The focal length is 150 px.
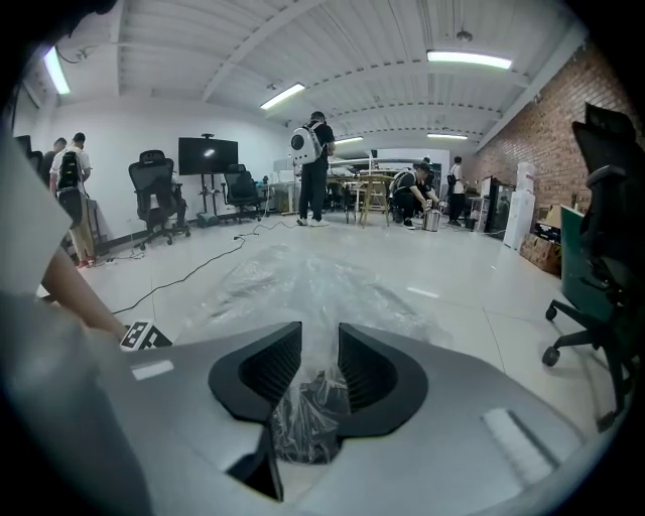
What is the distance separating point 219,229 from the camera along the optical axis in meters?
2.111

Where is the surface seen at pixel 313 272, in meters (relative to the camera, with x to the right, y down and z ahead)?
(-0.044, 0.113, 0.808)

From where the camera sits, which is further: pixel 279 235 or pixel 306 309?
pixel 279 235

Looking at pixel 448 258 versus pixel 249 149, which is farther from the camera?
pixel 249 149

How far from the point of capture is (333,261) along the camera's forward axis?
3.079 ft

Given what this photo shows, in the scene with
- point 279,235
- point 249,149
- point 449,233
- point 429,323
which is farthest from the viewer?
point 249,149

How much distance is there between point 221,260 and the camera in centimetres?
96.3

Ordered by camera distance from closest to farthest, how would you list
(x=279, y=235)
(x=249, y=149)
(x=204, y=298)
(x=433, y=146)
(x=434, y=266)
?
(x=204, y=298), (x=434, y=266), (x=279, y=235), (x=249, y=149), (x=433, y=146)

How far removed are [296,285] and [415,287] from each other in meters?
0.576

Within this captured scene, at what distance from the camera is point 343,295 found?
62.3cm

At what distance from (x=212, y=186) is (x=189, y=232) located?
1.243m

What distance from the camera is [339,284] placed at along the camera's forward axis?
705 mm

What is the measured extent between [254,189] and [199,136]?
1.764 metres

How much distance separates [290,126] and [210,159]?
2927mm

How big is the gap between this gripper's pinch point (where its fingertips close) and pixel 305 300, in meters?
0.508

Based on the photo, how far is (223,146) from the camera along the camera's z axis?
2.369 meters

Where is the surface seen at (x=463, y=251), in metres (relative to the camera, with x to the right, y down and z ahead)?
(1.388, -0.002, 1.180)

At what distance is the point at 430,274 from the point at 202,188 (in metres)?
3.816

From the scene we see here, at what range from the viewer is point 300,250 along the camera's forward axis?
45.49 inches

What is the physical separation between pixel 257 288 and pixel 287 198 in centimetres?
350.3

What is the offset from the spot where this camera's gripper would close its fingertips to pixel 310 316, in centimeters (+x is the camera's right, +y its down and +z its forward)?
(-3.2, 17.4, 39.6)

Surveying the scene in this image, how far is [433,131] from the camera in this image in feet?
11.156

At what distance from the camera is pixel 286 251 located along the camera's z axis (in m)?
1.101

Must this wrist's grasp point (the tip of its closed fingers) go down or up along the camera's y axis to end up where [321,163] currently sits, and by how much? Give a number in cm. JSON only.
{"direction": "up", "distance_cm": 120.9}

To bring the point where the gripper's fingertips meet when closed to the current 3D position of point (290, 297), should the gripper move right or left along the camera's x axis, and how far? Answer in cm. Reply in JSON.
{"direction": "left", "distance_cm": 12.2}

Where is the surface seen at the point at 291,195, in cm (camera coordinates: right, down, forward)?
(-73.7, -137.6, 352.5)

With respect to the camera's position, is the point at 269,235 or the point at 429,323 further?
the point at 269,235
